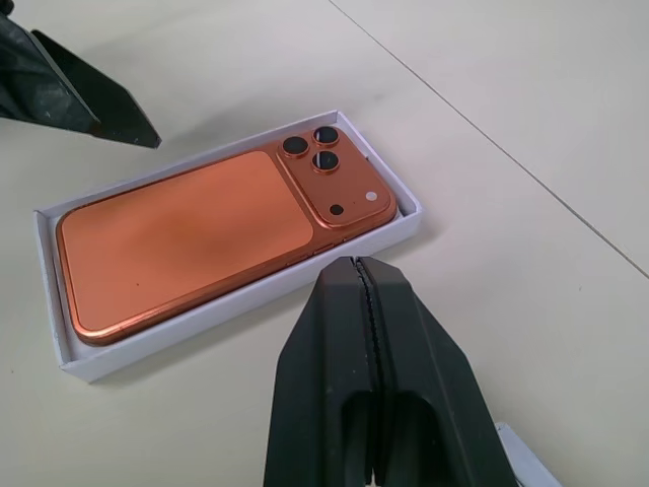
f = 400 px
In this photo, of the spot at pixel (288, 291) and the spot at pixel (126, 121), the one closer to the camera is the spot at pixel (126, 121).
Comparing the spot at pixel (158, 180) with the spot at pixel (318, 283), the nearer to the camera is the spot at pixel (318, 283).
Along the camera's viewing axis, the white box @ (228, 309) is 17.8 cm out.
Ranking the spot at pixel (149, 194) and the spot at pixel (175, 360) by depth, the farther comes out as the spot at pixel (149, 194).
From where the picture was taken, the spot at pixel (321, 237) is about 19.1 cm away.
